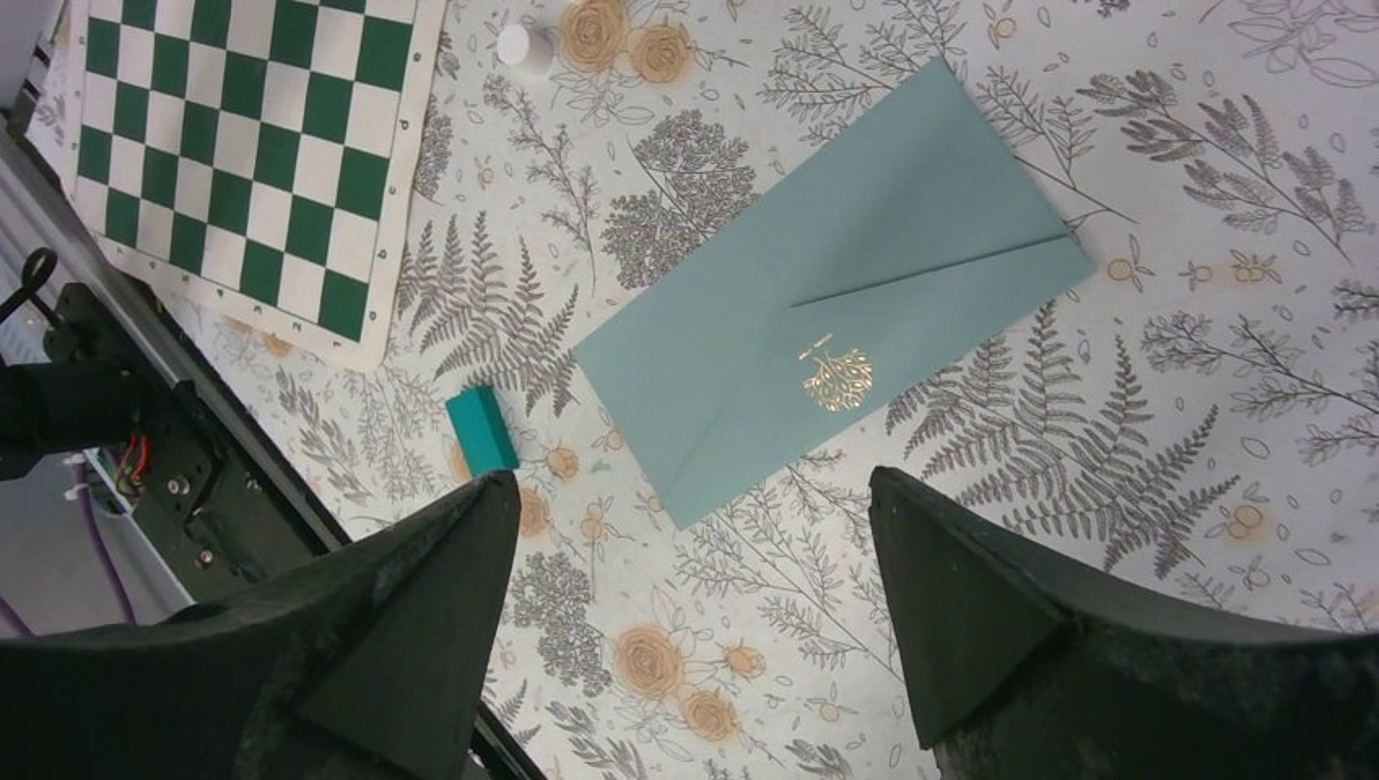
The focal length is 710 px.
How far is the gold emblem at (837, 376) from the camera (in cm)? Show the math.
True span ≈ 3.4 cm
Edge pixels: (809, 348), (862, 401)
Span in the image = √((862 − 809)² + (401 − 348)²) = 75 px
Distance from the camera = focal length × true span / span in the image = 710 × 3.4 / 75 = 32.2 cm
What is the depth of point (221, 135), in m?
0.46
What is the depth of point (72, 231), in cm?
53.0
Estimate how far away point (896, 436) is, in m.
0.31
